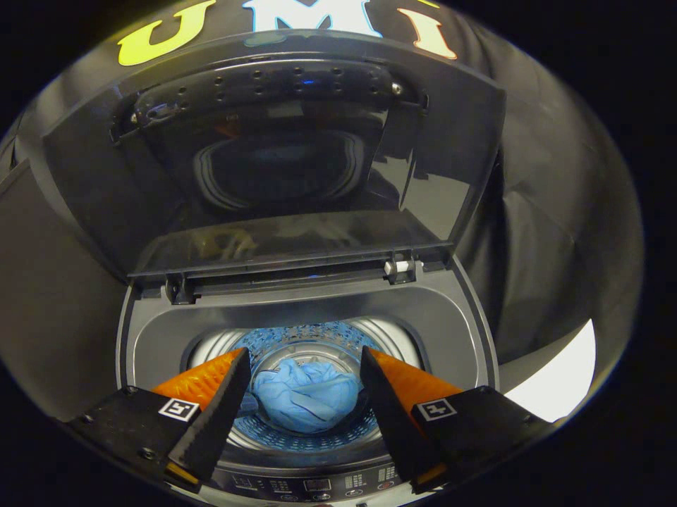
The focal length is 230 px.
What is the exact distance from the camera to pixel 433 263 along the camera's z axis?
0.239m

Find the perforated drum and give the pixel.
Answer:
(305, 338)

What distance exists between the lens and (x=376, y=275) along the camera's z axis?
0.721 feet

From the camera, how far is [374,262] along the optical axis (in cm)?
23.4

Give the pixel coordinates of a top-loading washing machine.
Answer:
(453, 317)

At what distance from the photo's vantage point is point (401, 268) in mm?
222

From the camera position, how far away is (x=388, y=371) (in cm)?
11.3

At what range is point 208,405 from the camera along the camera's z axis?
6.3 centimetres

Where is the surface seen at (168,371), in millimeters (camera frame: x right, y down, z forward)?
(-174, 145, 154)

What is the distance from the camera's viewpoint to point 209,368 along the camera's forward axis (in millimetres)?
99

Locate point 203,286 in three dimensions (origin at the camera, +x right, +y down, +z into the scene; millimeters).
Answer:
(-138, 40, 202)

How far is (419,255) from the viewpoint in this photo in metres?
0.237

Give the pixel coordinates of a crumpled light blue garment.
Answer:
(305, 398)
